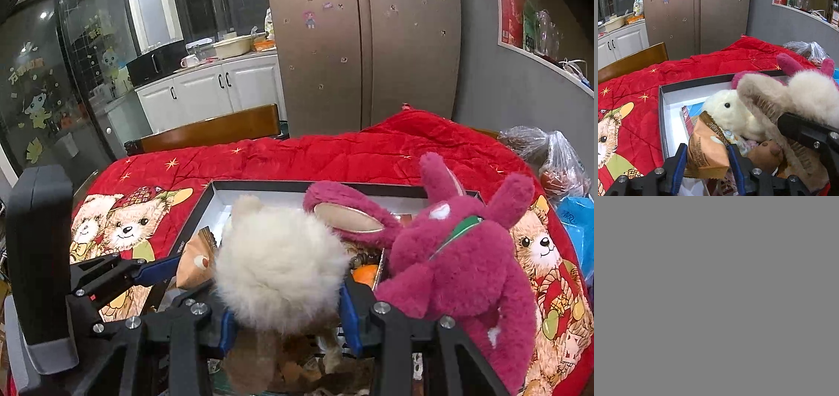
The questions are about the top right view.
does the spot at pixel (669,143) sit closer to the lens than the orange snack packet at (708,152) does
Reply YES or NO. NO
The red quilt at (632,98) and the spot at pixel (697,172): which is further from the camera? the red quilt at (632,98)
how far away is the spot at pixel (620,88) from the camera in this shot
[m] 0.221 m
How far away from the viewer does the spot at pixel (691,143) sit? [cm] 9.9 cm
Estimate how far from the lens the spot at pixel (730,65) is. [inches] 12.2 in
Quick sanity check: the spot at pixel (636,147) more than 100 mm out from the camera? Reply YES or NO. YES
